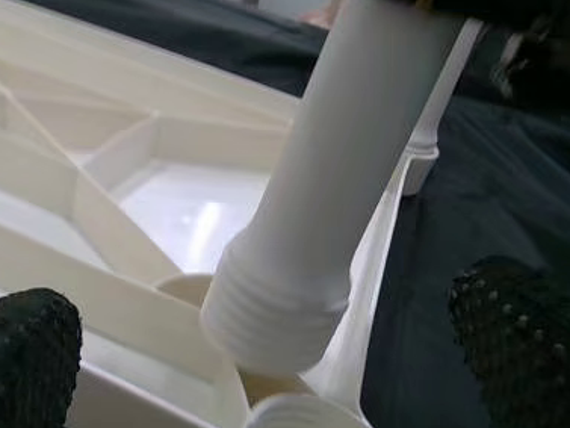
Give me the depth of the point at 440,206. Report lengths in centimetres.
Estimated at 57.2 cm.
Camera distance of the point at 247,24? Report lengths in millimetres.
That's 874 mm.
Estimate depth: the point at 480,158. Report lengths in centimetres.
72.4 cm.
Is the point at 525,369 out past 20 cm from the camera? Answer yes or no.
no
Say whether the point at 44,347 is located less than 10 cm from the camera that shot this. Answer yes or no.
yes
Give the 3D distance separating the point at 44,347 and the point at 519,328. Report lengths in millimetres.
64 mm or so.
